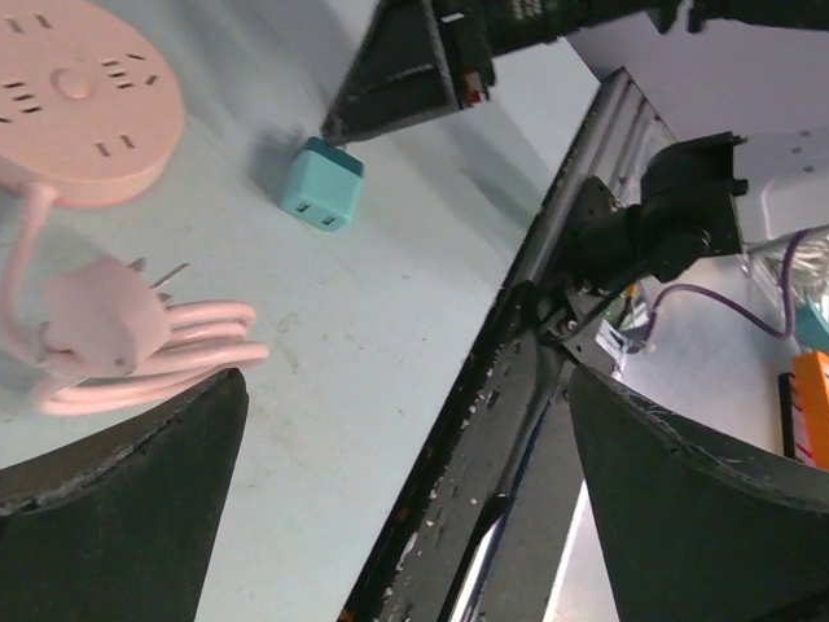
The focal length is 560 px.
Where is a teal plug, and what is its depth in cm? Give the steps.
Position in the image: (317, 201)
Edge pixels: (290, 169), (357, 201)
Apparent span = sqrt((357 - 290)**2 + (201 - 169)**2) = 74 px
True span ~ 4.4 cm
Depth = focal length * true span / apparent span = 560 * 4.4 / 74 = 33.3 cm
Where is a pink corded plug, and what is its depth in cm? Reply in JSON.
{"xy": [123, 349], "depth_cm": 16.3}
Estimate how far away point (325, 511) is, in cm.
30.9
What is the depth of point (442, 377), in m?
0.384
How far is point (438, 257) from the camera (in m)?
0.413
